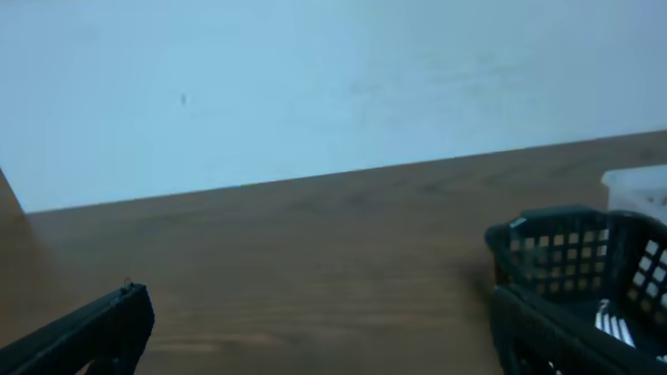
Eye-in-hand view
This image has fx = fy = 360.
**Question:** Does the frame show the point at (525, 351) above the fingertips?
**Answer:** no

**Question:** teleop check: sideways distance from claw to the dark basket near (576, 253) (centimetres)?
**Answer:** 21.6 right

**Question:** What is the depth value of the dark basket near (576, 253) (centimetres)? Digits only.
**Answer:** 29.3

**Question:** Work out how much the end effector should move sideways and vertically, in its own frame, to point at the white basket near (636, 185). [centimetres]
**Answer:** 30.6 right, 8.5 down

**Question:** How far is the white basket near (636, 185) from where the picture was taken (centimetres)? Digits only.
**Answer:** 33.9

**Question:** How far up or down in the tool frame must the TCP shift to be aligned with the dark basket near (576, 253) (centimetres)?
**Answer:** 11.4 down

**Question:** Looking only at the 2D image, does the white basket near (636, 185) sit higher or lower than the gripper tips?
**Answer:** higher

